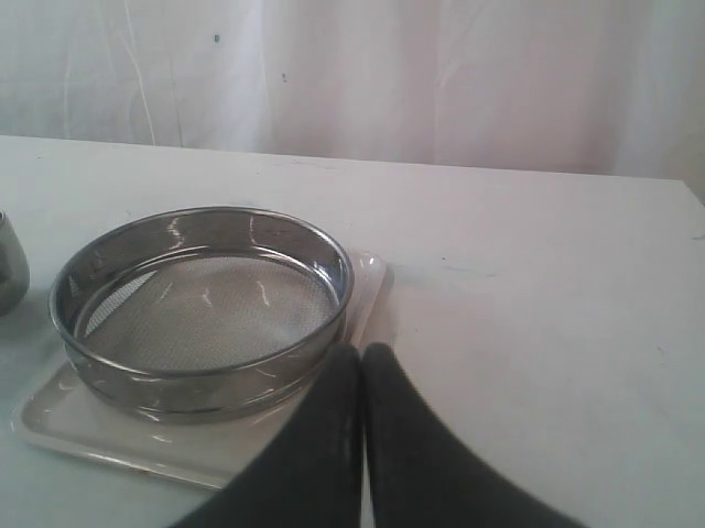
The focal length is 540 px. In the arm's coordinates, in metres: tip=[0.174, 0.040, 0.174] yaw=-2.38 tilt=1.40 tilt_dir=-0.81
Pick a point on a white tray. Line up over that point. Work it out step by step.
White tray: at (62, 418)
Spot straight below the gripper: below the picture
Error right in the picture ≈ -0.175 m
Error up in the picture ≈ 0.151 m
Picture right, in the arm's axes = (cos(yaw), sin(yaw)) = (cos(-2.38), sin(-2.38)) = (-0.724, -0.690)
Picture up, in the arm's axes = (-sin(yaw), cos(yaw)) = (0.690, -0.724)
Move = error right × picture right + error up × picture up = -0.175 × (-0.724, -0.690) + 0.151 × (0.690, -0.724) = (0.231, 0.011) m
Target = tip + move = (0.174, 0.040) + (0.231, 0.011) = (0.405, 0.051) m
Length of the move = √(0.231² + 0.011²) = 0.231 m
Lined up already (within 0.02 m)? 0.231 ≥ 0.02, so no
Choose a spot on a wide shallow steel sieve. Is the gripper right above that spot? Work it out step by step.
Wide shallow steel sieve: at (194, 314)
Spot straight below the gripper: below the picture
Error right in the picture ≈ -0.117 m
Error up in the picture ≈ 0.248 m
Picture right, in the arm's axes = (cos(yaw), sin(yaw)) = (cos(-2.38), sin(-2.38)) = (-0.724, -0.690)
Picture up, in the arm's axes = (-sin(yaw), cos(yaw)) = (0.690, -0.724)
Move = error right × picture right + error up × picture up = -0.117 × (-0.724, -0.690) + 0.248 × (0.690, -0.724) = (0.256, -0.099) m
Target = tip + move = (0.174, 0.040) + (0.256, -0.099) = (0.430, -0.059) m
Length of the move = √(0.256² + (-0.099)²) = 0.274 m
Lined up (within 0.02 m)? 0.274 ≥ 0.02, so no
